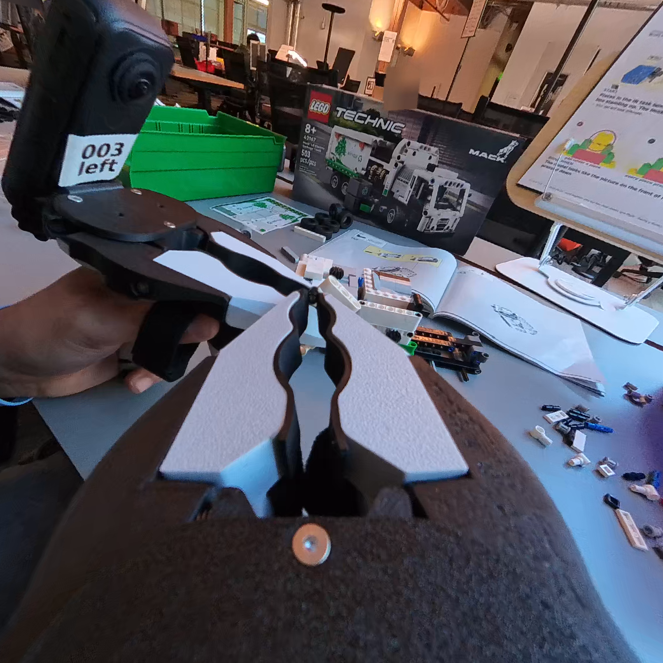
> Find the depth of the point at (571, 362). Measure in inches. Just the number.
15
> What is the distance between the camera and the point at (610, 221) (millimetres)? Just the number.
414
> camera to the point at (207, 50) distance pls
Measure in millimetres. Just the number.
4505
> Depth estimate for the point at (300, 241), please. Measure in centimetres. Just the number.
48
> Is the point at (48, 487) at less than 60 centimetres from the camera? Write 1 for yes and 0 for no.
1
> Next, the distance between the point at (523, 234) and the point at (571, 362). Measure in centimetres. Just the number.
116
